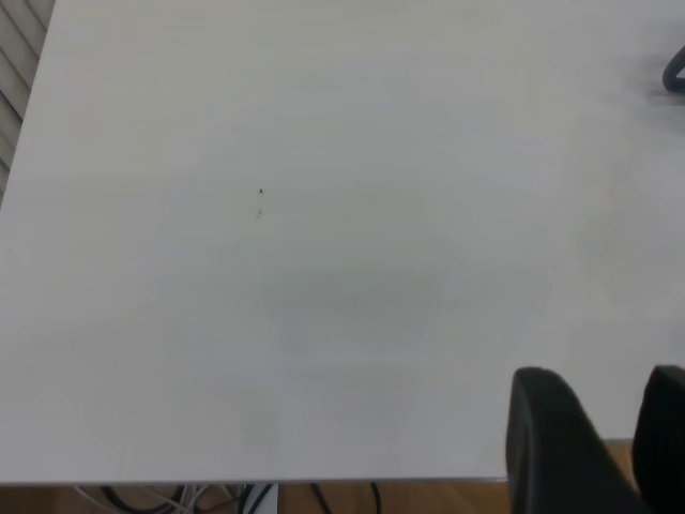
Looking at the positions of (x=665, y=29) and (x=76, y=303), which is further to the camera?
(x=665, y=29)

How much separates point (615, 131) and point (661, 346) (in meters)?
0.194

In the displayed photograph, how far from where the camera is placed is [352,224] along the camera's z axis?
52.4cm

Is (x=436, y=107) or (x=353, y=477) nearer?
(x=353, y=477)

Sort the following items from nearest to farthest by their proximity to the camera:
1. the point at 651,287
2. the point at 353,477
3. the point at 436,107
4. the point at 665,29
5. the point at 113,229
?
the point at 353,477, the point at 651,287, the point at 113,229, the point at 436,107, the point at 665,29

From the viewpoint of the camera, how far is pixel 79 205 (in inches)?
21.17

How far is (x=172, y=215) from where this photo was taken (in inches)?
20.91

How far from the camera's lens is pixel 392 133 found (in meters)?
0.565

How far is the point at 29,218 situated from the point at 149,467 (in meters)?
0.230

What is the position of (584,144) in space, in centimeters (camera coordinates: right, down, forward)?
(19.8, -10.2, 55.6)

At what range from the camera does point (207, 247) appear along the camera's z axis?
1.697 feet

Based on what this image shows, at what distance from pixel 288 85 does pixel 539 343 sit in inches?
12.32

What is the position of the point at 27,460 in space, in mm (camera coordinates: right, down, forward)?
(-218, 133, 447)

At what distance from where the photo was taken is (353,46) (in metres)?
0.610

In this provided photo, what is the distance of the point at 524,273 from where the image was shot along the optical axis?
1.645 ft

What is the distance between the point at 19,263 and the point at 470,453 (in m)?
0.367

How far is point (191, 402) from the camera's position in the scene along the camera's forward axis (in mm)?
462

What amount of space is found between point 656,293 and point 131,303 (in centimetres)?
39.3

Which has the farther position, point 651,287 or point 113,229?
point 113,229

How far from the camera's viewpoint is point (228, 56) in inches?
23.89

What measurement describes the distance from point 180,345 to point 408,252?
186 mm

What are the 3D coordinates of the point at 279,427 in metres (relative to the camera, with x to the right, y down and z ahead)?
(-0.048, 0.112, 0.453)

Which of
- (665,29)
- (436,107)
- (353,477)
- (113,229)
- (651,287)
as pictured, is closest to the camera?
(353,477)
